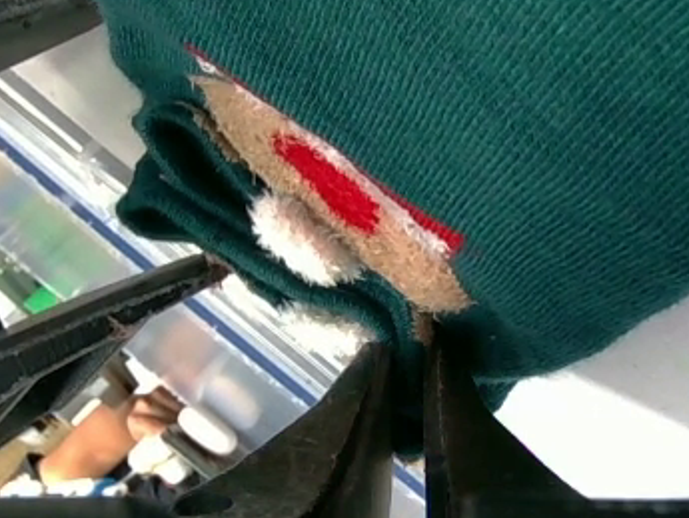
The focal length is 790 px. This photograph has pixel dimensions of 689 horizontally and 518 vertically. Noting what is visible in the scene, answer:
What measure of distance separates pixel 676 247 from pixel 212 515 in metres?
0.056

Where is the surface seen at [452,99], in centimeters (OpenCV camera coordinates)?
(1.3, -1.8, 9.0)

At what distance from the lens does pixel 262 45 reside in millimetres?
103

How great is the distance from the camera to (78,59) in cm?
19.5

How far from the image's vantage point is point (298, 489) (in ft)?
0.259

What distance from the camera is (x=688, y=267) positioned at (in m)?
0.086

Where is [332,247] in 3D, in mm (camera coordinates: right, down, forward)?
(-2, -2, 130)

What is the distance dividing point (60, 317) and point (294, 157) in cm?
6.1

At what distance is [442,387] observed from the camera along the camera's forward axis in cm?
11.1

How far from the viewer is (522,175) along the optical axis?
0.297ft

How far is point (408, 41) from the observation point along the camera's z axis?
88 mm

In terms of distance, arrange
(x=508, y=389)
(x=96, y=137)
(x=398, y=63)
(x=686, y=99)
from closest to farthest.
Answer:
(x=686, y=99), (x=398, y=63), (x=508, y=389), (x=96, y=137)

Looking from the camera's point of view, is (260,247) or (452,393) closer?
(452,393)

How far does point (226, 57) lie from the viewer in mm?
109

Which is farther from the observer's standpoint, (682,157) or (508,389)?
(508,389)

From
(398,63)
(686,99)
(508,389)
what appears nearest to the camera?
(686,99)

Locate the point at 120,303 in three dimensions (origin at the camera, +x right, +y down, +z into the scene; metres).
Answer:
(-0.042, 0.008, 0.155)

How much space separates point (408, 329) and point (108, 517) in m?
0.097

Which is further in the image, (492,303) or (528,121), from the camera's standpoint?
(492,303)

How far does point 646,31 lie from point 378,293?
2.91 inches

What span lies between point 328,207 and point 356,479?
48mm

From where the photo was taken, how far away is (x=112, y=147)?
0.779 ft

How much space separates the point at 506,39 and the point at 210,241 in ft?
0.257
